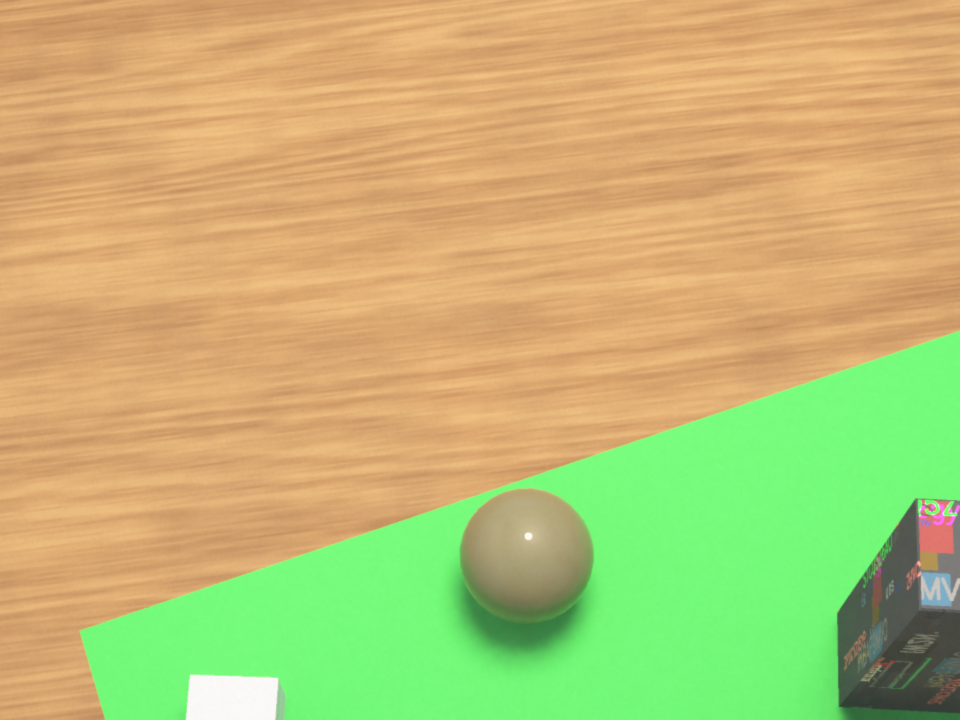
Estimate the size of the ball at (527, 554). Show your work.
Actual size ≈ 5.5 cm
Opposite edges: (527, 488), (527, 622)
Size in the image = 622 − 488 = 134 px
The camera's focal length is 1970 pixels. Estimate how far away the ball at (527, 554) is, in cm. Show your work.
Distance from the camera = focal length × actual size / size in the image = 1970 × 5.5 / 134 = 80.9 cm
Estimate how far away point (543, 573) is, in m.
0.800
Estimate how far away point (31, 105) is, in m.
0.939
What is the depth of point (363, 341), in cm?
89.4
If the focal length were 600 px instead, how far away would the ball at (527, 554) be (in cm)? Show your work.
Distance from the camera = focal length × actual size / size in the image = 600 × 5.5 / 134 = 24.6 cm
